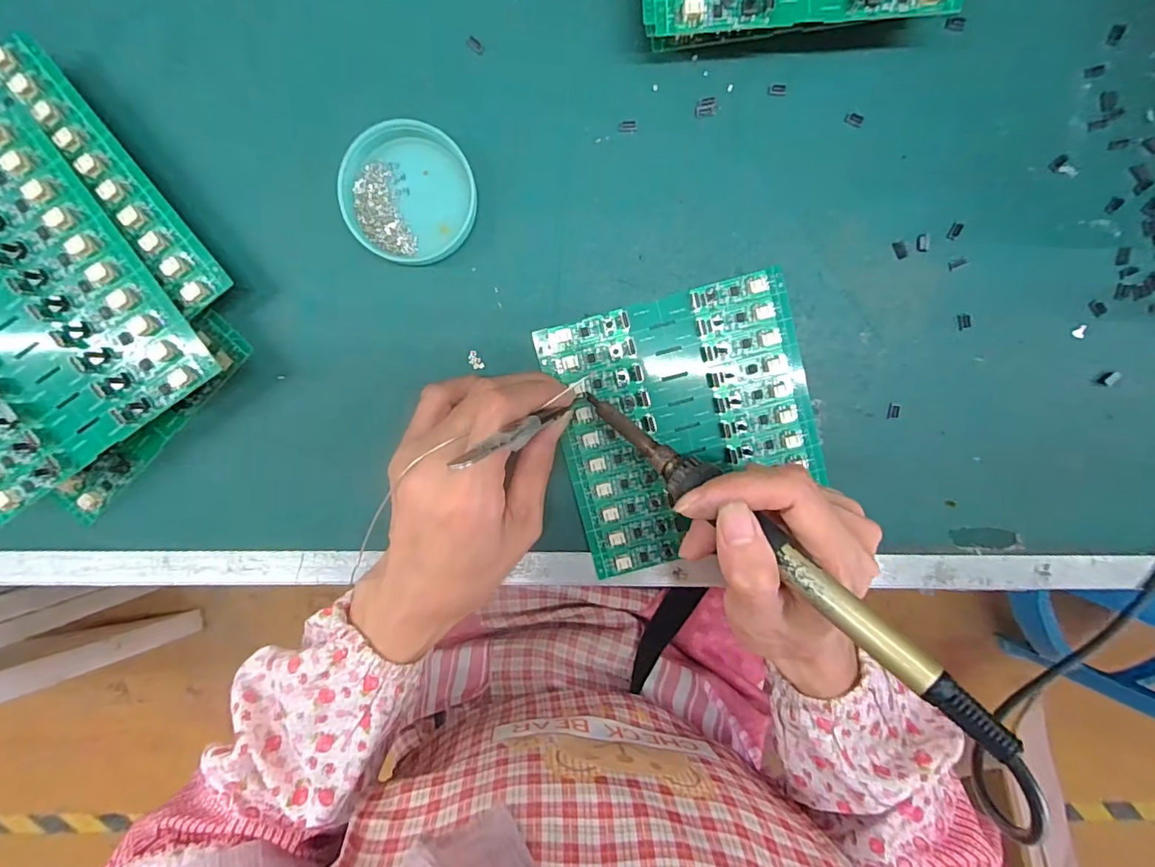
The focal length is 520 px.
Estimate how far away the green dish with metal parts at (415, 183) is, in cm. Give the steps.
Endpoints: (406, 118), (406, 265)
Actual size ~ 7.3 cm
Apparent size = 265 - 118 = 147 px
Depth = focal length * actual size / apparent size = 520 * 7.3 / 147 = 25.8 cm
